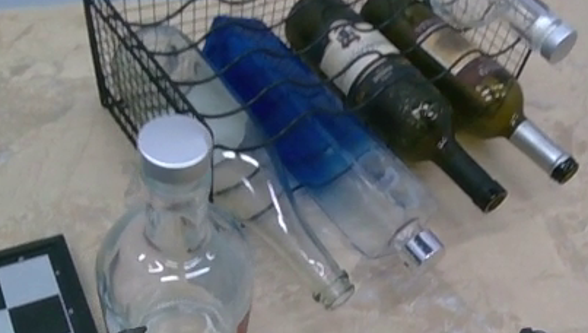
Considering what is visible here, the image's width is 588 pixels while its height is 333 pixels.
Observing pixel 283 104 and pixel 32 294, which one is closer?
pixel 32 294

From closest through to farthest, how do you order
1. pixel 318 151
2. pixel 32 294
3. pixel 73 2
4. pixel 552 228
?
pixel 32 294 < pixel 318 151 < pixel 552 228 < pixel 73 2

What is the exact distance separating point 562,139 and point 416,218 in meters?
0.292

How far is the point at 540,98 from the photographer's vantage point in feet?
2.437

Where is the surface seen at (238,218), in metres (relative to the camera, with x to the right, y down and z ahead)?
(-0.045, 0.044, 0.533)

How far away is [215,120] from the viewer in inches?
22.29

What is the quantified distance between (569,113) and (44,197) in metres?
0.578

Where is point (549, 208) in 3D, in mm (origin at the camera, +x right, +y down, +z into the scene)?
(266, 42, 627)

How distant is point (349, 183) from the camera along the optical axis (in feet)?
1.760

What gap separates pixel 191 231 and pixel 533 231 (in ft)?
1.311

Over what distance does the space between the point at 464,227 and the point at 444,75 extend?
6.26 inches

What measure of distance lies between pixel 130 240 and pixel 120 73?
0.253 metres

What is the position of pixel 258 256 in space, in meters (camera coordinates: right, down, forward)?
(-0.029, 0.078, 0.544)

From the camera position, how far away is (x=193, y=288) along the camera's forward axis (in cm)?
35.1

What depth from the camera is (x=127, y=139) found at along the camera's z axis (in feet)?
2.011

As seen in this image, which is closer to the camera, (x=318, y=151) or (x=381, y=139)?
(x=318, y=151)

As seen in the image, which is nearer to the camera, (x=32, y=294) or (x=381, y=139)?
(x=32, y=294)

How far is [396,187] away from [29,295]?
29.3cm

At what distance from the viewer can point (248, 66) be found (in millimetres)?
603

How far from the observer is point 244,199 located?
20.71 inches

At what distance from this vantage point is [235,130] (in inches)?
22.47

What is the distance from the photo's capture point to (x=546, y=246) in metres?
0.592

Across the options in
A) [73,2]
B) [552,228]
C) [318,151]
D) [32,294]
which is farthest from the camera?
[73,2]
